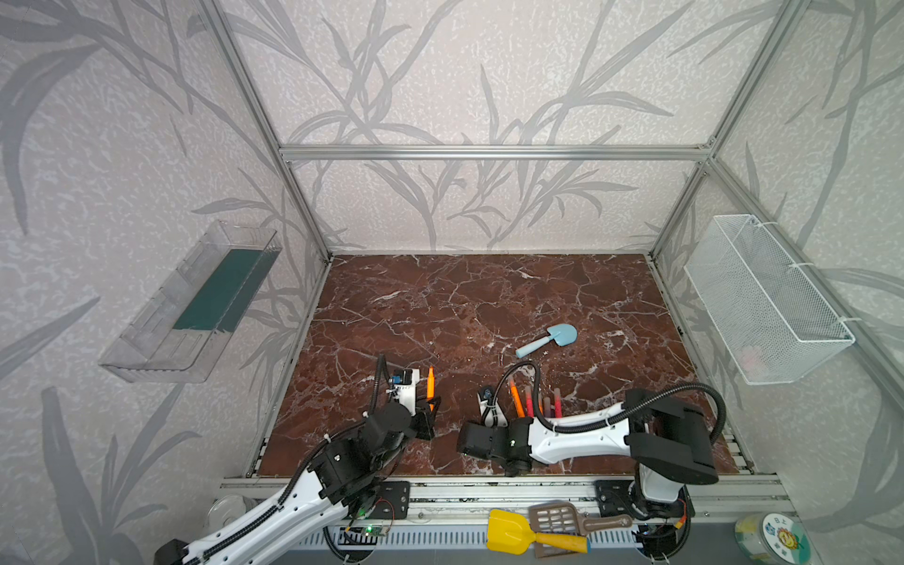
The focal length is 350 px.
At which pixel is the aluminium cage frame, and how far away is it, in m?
(506, 489), 0.779 m
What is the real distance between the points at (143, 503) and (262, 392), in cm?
33.5
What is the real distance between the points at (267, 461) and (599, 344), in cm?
90.3
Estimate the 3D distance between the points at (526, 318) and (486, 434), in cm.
47.9
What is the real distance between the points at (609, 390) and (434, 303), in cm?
56.4
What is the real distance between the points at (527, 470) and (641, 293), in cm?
76.7
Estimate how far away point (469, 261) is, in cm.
121.9
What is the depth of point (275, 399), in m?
0.948
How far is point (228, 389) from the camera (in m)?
0.802
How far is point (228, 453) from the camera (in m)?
0.801
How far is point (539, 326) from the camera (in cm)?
104.8
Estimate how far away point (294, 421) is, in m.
0.868
